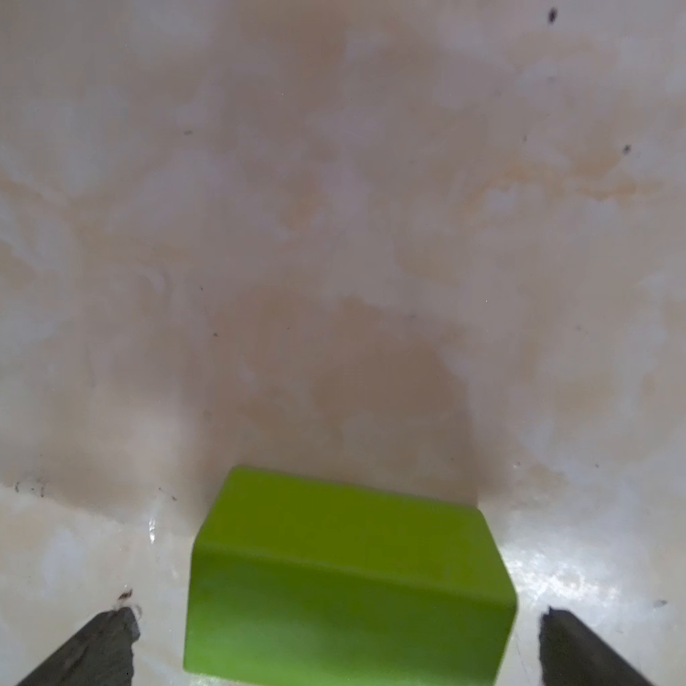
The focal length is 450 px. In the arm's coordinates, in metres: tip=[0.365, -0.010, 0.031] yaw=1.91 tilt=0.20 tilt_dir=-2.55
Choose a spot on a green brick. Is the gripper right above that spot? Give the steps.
Green brick: at (351, 589)
Spot straight below the gripper: (326, 638)
Gap right in the picture ≈ 0.004 m
Gap up in the picture ≈ 0.019 m
Picture right, in the arm's axes = (cos(yaw), sin(yaw)) = (cos(1.91), sin(1.91)) = (-0.333, 0.943)
Picture up, in the arm's axes = (-sin(yaw), cos(yaw)) = (-0.943, -0.333)
Move = gap right * picture right + gap up * picture up = 0.004 * (-0.333, 0.943) + 0.019 * (-0.943, -0.333) = (-0.019, -0.003) m
New position = tip + move = (0.365, -0.010) + (-0.019, -0.003) = (0.346, -0.013) m
Distance to move = sqrt((-0.019)^2 + (-0.003)^2) = 0.019 m
Lined up (within 0.02 m)? 0.019 < 0.02, so yes
